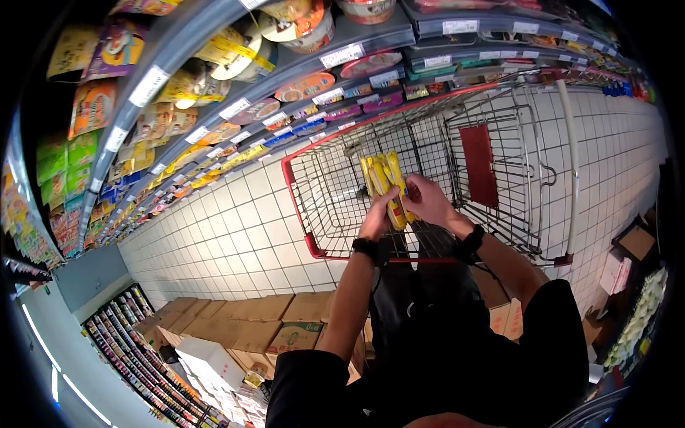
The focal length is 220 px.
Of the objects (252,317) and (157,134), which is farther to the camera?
(252,317)

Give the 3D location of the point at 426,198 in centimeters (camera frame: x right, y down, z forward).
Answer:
(18.8, -3.2, 44.2)

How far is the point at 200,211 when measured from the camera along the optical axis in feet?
6.001

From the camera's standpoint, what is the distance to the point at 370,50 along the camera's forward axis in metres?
0.396

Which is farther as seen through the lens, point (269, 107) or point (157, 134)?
point (269, 107)

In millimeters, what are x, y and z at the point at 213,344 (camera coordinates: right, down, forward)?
(-944, 993, 1252)

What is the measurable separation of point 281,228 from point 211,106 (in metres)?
1.256

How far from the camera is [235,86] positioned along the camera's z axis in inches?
17.85

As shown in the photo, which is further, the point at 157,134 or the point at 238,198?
the point at 238,198

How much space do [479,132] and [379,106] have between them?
22.38 inches

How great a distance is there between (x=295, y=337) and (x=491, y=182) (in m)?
1.420

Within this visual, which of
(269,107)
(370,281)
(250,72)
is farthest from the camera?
(269,107)

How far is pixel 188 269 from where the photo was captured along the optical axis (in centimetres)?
210.9

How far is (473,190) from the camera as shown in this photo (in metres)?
0.691

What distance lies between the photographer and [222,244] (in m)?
1.882

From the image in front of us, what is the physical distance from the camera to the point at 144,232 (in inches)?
86.20

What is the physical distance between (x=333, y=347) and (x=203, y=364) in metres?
1.496

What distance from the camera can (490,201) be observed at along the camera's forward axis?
0.604 metres

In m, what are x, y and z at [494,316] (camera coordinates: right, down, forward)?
(0.969, 0.640, 1.007)

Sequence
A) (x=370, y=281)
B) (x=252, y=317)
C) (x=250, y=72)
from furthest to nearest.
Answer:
(x=252, y=317) > (x=370, y=281) > (x=250, y=72)

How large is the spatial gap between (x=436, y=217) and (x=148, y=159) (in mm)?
954

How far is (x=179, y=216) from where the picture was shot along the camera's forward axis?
193.2cm

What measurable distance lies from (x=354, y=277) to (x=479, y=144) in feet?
1.821
